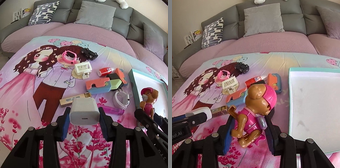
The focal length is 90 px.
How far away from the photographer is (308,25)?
69.8 centimetres

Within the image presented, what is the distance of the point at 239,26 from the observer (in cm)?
97.9

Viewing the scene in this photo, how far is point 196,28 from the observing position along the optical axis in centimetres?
135.2

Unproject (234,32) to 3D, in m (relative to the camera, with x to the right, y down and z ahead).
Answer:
(-0.248, -0.649, 1.017)

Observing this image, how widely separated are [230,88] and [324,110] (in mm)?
270

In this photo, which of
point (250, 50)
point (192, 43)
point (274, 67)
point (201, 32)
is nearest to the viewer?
point (274, 67)

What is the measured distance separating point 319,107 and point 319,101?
0.75 inches

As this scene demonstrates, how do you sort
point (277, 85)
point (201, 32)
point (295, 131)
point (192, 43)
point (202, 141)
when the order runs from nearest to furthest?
point (202, 141), point (295, 131), point (277, 85), point (192, 43), point (201, 32)

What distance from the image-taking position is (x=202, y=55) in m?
0.84

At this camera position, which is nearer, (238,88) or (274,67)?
(238,88)

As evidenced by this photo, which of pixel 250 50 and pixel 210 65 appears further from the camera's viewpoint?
pixel 250 50

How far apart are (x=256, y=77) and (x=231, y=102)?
0.11m

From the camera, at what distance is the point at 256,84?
0.10 metres

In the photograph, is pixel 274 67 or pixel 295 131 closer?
pixel 295 131

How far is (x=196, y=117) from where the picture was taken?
120 mm

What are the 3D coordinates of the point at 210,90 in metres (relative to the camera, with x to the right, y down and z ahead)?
(-0.173, 0.023, 0.324)

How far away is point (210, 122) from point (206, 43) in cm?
116.4

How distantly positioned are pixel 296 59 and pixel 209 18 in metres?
1.50

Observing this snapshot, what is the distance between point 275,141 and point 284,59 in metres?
0.35

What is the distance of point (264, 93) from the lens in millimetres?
103

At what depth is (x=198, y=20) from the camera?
4.008 feet

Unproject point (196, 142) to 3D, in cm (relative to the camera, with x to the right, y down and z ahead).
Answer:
(-5.4, 5.3, 6.0)

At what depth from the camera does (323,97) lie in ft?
0.63
